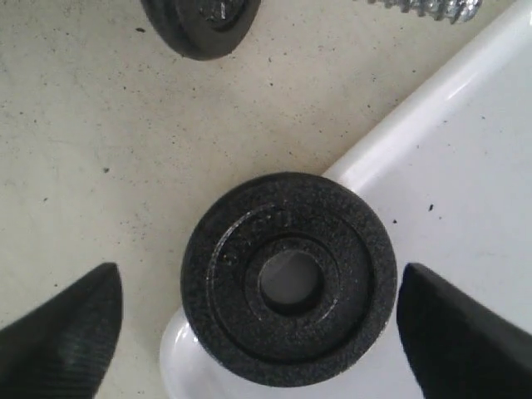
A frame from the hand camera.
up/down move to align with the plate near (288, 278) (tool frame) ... Down: 3.3 centimetres
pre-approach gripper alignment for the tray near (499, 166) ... Right: 10.7 centimetres and up: 1.4 centimetres
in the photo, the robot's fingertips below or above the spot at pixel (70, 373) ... Above
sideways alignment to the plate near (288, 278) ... Right: 1.2 centimetres
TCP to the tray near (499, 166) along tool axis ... 7.4 centimetres
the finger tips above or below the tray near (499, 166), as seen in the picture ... Below
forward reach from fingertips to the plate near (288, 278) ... 5.5 centimetres
